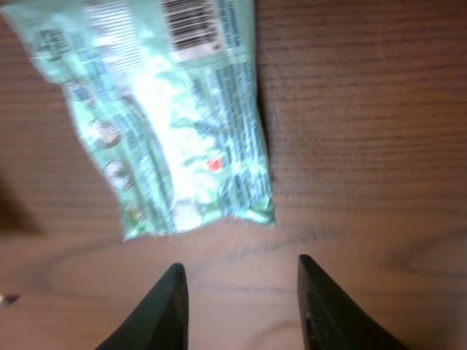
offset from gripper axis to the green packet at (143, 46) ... left by 0.027 m; up by 0.062 m
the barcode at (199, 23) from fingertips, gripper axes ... left by 0.010 m; up by 0.069 m; forward by 0.035 m
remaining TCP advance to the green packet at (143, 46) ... 0.035 m
